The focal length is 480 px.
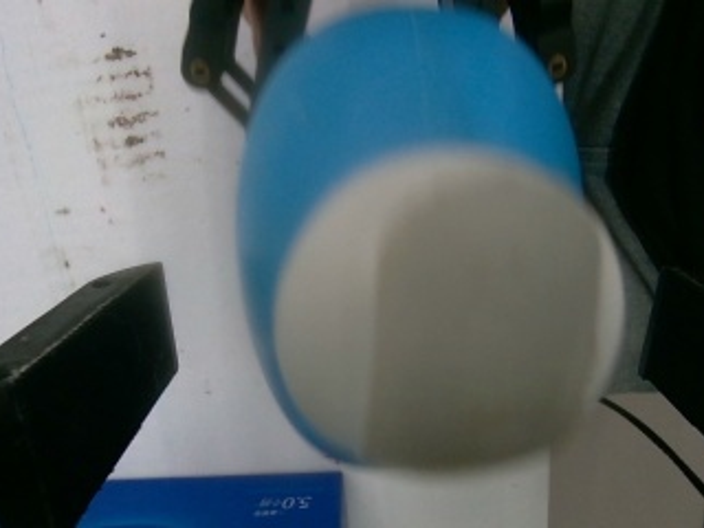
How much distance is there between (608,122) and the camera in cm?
36.2

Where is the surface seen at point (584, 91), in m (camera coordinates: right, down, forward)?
(0.178, -0.133, 0.362)

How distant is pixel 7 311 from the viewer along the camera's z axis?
294 mm

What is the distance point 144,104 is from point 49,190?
0.249 feet

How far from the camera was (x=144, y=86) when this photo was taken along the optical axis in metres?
0.260

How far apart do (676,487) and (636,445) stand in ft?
0.550

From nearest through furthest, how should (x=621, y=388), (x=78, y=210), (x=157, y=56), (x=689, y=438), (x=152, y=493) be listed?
1. (x=157, y=56)
2. (x=78, y=210)
3. (x=152, y=493)
4. (x=621, y=388)
5. (x=689, y=438)

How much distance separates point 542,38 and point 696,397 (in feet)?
0.268

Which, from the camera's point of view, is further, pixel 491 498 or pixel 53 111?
pixel 491 498

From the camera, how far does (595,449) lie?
1082 mm

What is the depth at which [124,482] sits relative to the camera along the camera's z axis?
1.049ft

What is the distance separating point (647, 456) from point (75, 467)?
51.79 inches

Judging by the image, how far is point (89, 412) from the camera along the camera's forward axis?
8.6cm

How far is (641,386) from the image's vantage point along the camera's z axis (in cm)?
39.9

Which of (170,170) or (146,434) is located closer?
(170,170)

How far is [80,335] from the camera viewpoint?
0.084 meters

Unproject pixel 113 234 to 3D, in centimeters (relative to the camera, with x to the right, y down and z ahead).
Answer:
(-14.0, -1.7, 28.1)

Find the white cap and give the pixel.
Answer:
(443, 309)
